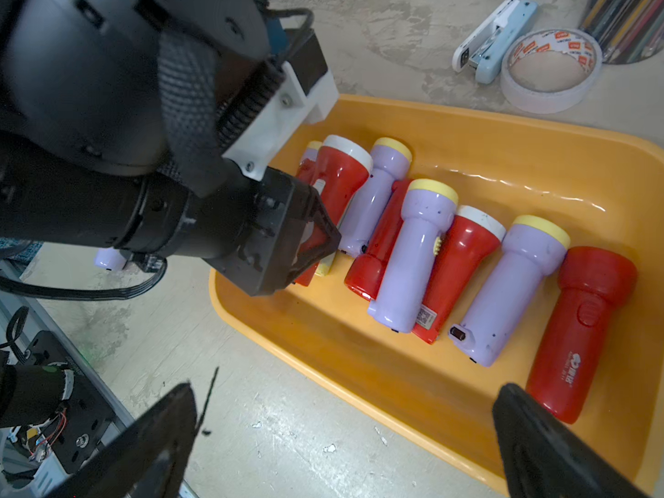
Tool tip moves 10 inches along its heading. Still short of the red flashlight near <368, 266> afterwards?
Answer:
Nope.
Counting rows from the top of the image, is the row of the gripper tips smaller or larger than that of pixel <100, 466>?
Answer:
The row number is smaller for the gripper tips.
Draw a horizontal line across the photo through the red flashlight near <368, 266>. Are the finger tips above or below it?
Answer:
The finger tips appear below the red flashlight near <368, 266> in the photo.
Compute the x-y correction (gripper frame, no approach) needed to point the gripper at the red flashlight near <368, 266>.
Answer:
The sideways and vertical offset from the gripper's axis to the red flashlight near <368, 266> is 0.7 inches to the right and 2.8 inches down.
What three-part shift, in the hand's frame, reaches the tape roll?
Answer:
Roughly 9.6 inches to the right, 4.3 inches up and 12.8 inches forward.
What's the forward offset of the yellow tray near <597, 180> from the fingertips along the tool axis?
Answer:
7.7 inches along the approach axis.
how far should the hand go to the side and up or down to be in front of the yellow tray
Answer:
That's 8.4 inches to the right and 0.2 inches up.
